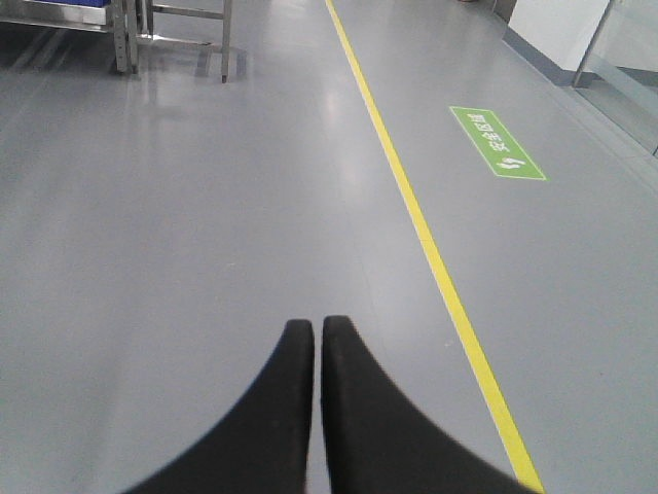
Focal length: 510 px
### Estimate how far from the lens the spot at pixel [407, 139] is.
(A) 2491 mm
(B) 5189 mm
A

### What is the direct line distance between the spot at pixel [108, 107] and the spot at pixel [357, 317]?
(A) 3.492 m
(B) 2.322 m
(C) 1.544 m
C

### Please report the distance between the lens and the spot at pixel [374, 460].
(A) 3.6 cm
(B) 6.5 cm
B

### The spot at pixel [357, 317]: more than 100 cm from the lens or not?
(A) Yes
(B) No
A

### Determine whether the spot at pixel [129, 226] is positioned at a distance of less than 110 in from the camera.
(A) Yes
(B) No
A

